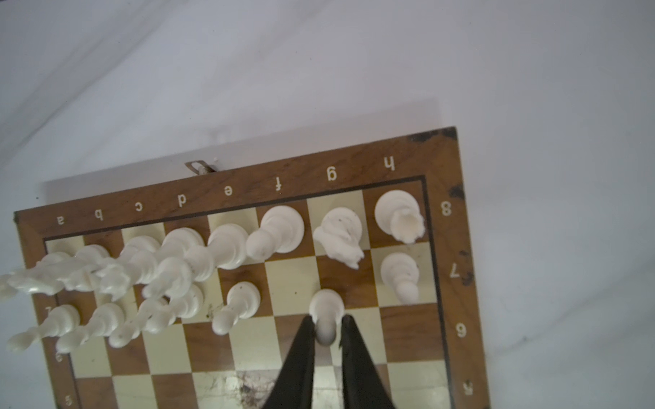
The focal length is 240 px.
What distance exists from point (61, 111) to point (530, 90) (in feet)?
0.828

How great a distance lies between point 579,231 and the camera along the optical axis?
0.365 ft

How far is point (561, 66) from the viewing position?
4.05 inches

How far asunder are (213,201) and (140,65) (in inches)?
3.42

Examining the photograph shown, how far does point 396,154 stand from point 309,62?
0.062 meters

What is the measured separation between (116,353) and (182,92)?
0.141 meters

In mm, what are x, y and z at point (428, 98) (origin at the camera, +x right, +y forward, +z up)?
(47, 112, 47)

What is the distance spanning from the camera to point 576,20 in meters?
0.100

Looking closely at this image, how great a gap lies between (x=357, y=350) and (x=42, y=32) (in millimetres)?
232

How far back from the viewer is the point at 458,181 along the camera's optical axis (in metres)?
0.101

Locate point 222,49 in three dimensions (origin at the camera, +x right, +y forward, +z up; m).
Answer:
(-0.055, 0.123, 0.076)

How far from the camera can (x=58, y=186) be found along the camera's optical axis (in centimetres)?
14.8

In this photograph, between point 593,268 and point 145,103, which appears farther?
point 145,103

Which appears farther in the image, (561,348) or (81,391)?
(81,391)

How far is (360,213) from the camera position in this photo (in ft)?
0.357

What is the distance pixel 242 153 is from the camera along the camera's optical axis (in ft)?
0.421

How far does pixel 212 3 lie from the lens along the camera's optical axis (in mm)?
120

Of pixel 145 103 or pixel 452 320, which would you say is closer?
pixel 452 320

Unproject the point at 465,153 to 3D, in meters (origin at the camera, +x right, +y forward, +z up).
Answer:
(0.064, 0.113, 0.023)

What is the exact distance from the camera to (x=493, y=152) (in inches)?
4.39

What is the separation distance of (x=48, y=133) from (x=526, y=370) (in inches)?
11.53
